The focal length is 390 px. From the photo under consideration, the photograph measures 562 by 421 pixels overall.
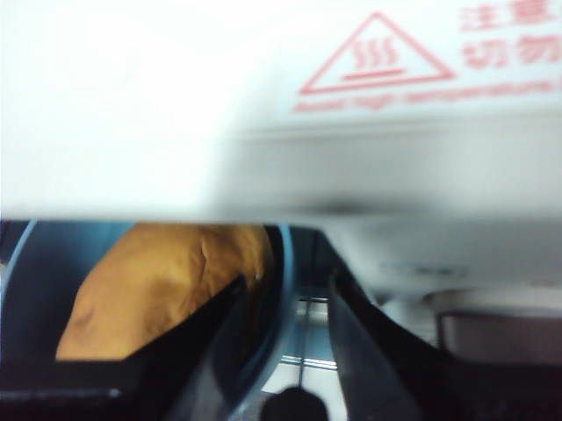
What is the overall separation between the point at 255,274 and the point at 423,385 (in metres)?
0.08

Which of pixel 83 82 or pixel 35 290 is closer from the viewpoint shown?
pixel 83 82

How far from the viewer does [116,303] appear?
0.13 meters

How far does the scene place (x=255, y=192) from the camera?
0.182 feet

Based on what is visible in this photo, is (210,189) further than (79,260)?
No

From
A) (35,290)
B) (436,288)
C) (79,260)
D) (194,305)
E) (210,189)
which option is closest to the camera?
(210,189)

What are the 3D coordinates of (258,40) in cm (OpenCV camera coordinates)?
(-0.5, -2.7, 6.5)

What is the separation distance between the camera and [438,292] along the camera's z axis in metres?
0.08

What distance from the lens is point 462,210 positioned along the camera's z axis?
1.90 inches

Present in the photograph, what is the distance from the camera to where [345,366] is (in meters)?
0.11

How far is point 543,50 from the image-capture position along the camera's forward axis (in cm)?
5.0

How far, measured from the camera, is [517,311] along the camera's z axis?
0.09 metres

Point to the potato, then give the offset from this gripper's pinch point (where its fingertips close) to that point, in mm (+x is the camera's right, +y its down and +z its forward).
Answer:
[168,290], offset (-39, 1, -4)

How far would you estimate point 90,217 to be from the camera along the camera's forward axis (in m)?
0.07

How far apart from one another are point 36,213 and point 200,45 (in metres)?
0.04

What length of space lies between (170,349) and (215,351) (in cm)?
1.4

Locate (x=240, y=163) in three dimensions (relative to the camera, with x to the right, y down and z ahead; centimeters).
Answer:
(-0.7, -0.7, 5.8)

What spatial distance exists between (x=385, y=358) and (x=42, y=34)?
10.0cm
